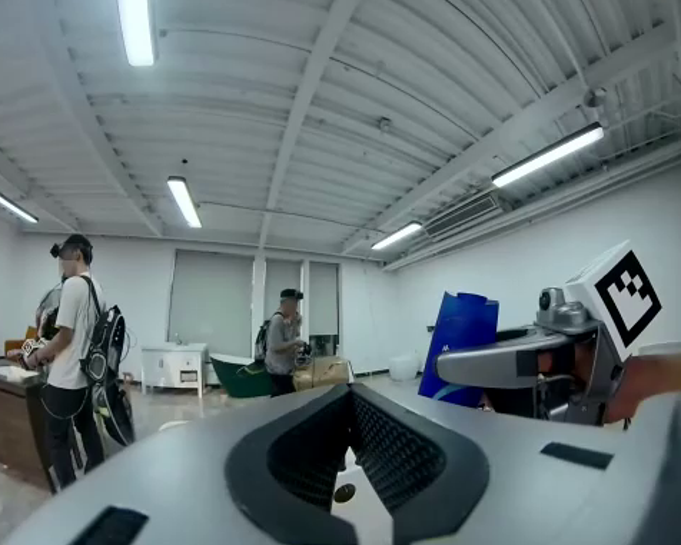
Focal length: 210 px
Prompt: Range to the bottle near (461,336)? Round it.
Response: 17 cm, roughly.

Prompt: What's the depth of point (309,180) in this frame? Round it.
Response: 261 cm, roughly.

Prompt: Let me know the depth of point (374,283). Round it.
Response: Approximately 522 cm.

